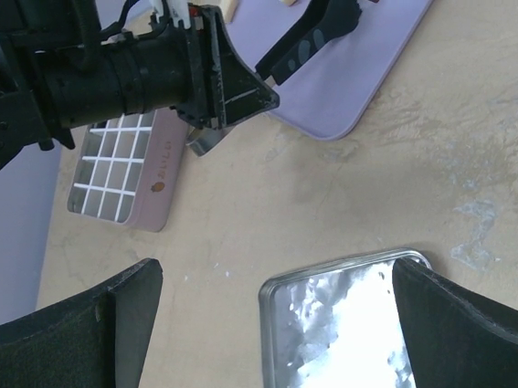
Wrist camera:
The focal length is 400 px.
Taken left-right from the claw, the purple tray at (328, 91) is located 54 millimetres to the right.
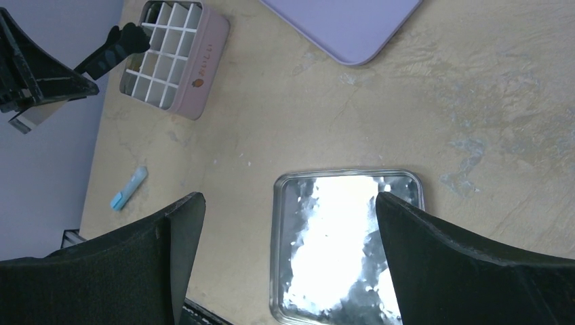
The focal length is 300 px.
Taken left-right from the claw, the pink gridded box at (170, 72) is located 199 millimetres to the left.
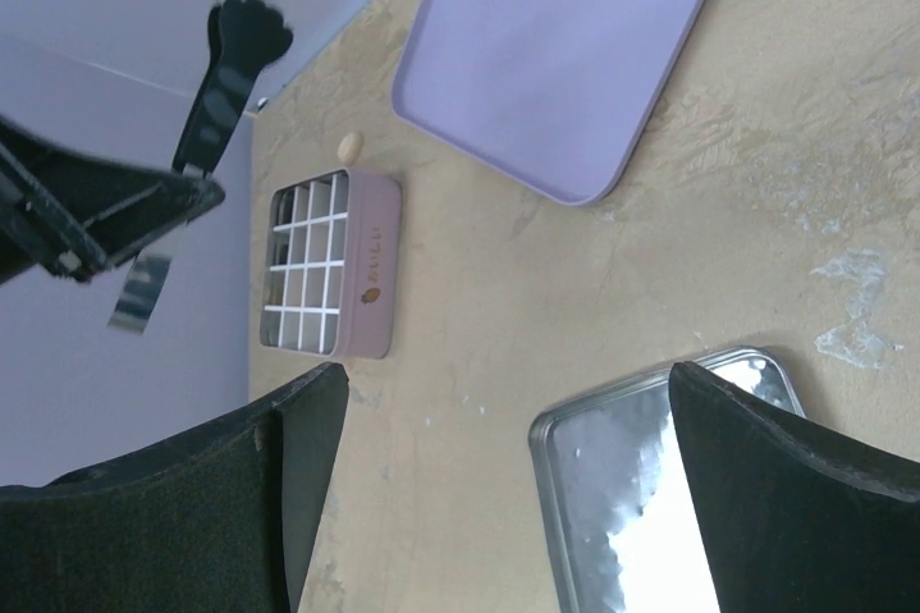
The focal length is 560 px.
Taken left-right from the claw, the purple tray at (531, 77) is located 16 millimetres to the right.
